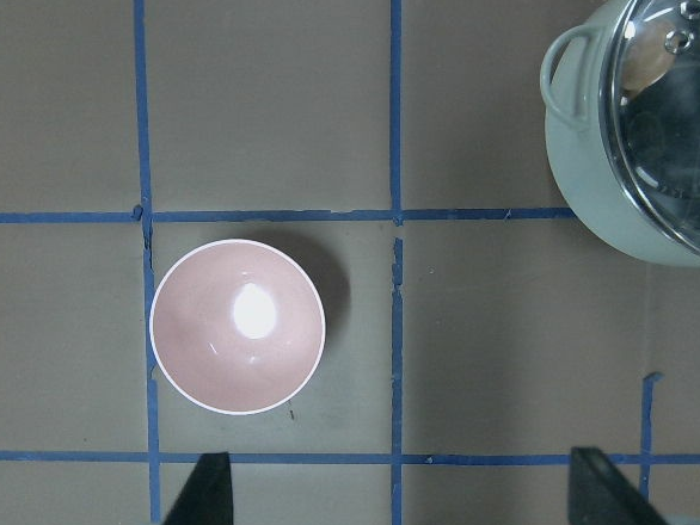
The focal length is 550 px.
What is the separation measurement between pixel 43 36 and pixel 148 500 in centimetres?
46.1

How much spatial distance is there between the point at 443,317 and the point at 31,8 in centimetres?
48.6

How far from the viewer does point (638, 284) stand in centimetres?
51.8

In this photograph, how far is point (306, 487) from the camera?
21.49 inches

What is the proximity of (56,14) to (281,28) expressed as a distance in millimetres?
212

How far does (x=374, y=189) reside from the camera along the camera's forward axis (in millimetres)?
522

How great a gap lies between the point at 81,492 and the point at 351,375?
0.298 metres

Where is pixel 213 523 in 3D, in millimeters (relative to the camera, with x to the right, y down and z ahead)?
(-32, 60, 128)

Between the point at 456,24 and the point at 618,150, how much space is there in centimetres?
20.7

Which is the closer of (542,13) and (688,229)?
(688,229)

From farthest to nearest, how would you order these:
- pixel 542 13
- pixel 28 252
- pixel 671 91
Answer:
pixel 28 252
pixel 542 13
pixel 671 91

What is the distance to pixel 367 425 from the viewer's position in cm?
53.9

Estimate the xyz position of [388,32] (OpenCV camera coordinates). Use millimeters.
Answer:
(36, -211, 511)

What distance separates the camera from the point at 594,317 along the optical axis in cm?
52.2

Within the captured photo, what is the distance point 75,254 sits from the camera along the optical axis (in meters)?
0.537

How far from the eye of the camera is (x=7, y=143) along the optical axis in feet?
1.744

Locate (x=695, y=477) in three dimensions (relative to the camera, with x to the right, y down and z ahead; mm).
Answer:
(333, 208, 528)

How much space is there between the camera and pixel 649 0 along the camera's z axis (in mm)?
381

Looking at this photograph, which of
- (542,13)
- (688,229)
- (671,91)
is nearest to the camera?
(688,229)

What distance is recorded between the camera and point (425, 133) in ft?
1.693

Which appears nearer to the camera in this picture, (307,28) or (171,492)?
(307,28)

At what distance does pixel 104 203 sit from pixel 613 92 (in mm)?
448

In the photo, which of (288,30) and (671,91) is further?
(288,30)
